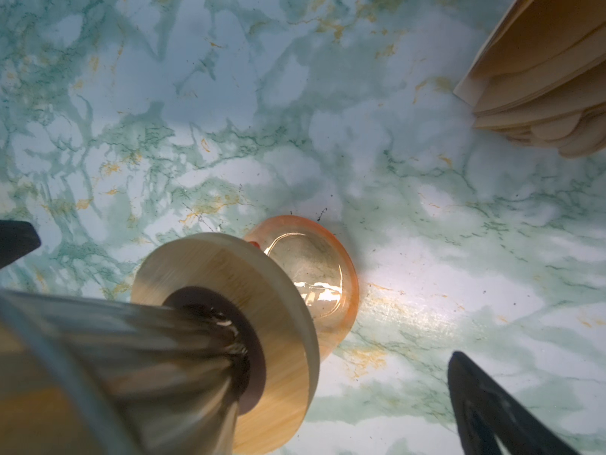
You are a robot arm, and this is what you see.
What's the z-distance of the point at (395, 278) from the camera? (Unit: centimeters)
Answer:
Roughly 17.7 cm from the viewpoint.
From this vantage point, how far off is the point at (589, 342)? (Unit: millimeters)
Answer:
135 mm.
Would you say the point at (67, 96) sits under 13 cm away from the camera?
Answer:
No
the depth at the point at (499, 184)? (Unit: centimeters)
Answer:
13.9 cm.
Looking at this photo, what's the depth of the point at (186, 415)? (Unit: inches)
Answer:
I'd estimate 2.7 in.
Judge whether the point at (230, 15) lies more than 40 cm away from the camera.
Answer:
No
